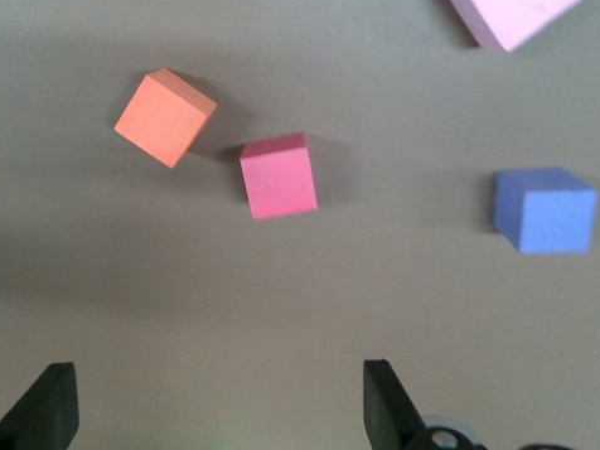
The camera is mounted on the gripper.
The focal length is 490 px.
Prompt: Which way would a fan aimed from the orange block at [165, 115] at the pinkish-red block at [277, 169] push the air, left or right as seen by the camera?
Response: right

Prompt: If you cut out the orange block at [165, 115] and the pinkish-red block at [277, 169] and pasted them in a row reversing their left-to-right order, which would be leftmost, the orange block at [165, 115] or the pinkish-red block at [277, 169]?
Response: the pinkish-red block

